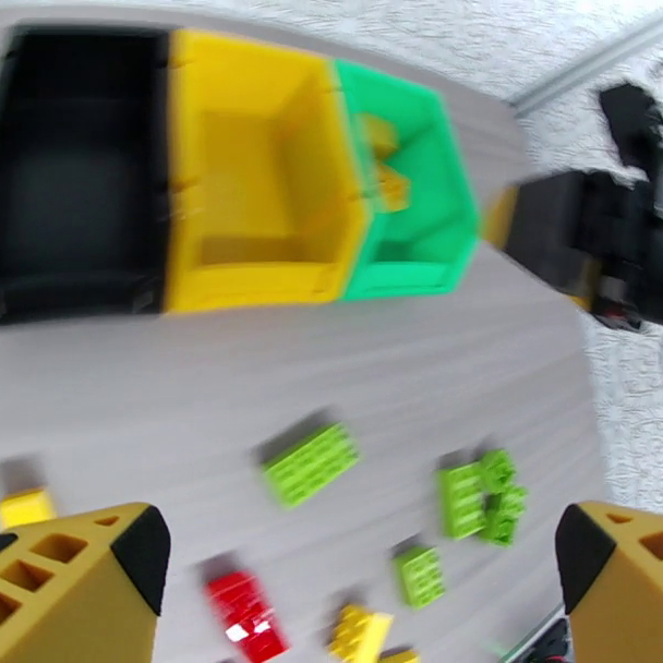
Operator: Sliding a ruler held flat across the picture from its top edge downward, which of the small yellow studded plastic brick at [362, 629] or the green lego at [299, 472] does the ruler reach first?
Robot: The green lego
Operator: If this photo were placed immediately to the left of another photo, would the black container at [68, 211] be closer to the join than to this photo's outer edge?
Robot: No
